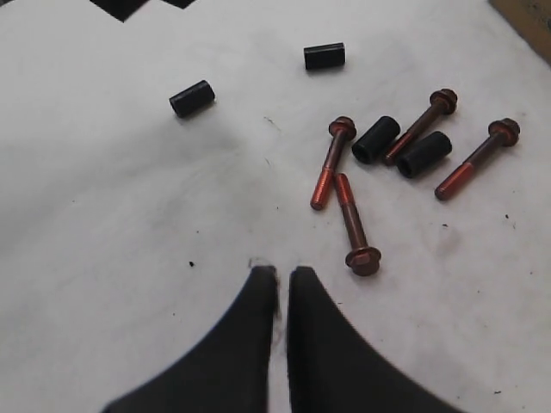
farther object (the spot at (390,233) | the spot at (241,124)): The spot at (241,124).
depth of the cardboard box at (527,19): 33.6 centimeters.
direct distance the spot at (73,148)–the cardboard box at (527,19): 37.9 centimeters.
